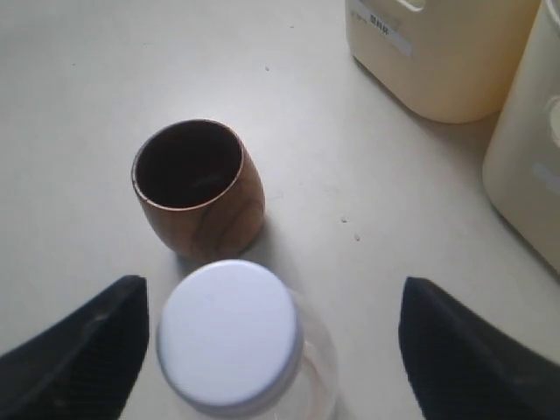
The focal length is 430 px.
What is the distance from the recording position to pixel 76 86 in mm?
420

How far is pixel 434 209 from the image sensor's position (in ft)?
0.990

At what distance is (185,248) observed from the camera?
0.259 m

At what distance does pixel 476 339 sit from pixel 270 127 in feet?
0.960

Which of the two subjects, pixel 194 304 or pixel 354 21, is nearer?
pixel 194 304

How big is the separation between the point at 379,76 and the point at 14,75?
360mm

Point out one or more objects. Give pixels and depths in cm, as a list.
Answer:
- white cap (229,332): 11.3 cm
- wooden cup (199,188): 29.4 cm

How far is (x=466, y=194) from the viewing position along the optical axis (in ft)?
1.002

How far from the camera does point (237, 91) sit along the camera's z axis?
0.391m

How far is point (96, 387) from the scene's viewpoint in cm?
8.8

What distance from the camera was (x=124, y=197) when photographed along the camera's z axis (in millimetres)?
337

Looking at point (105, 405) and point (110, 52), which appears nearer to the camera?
point (105, 405)

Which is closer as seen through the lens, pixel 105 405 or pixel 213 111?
pixel 105 405

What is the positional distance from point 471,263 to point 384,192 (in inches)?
2.91

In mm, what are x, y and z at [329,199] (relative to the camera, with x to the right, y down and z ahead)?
(37, 5, 316)

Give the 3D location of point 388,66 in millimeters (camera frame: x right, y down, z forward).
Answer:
(87, -99, 341)

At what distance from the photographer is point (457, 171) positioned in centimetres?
31.7

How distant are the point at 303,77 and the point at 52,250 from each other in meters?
0.249
